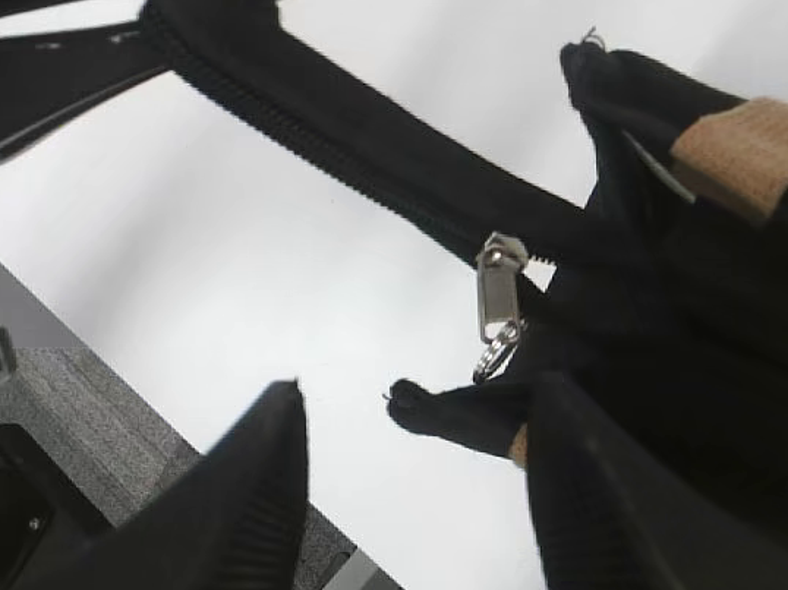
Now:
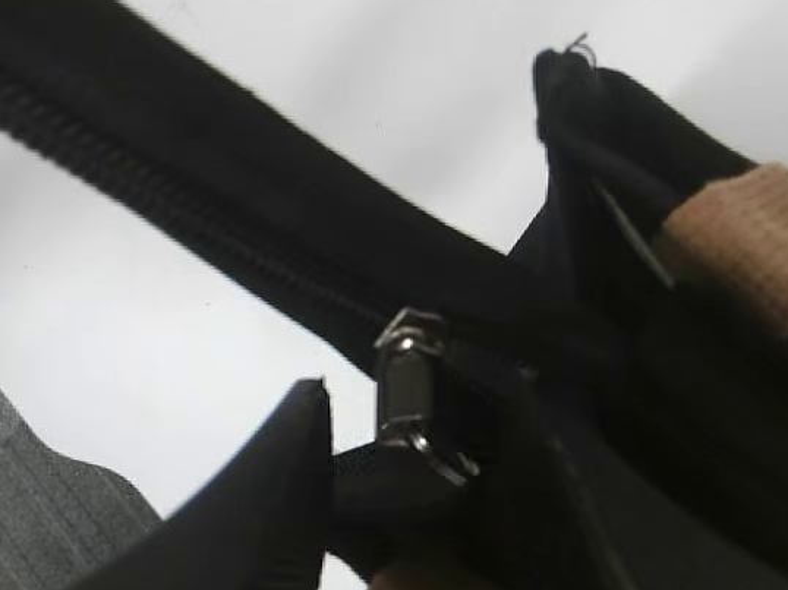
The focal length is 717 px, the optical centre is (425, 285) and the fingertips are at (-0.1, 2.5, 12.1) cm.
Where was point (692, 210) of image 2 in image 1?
[689, 137]
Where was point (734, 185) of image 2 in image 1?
[723, 116]
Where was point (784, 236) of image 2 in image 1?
[766, 146]
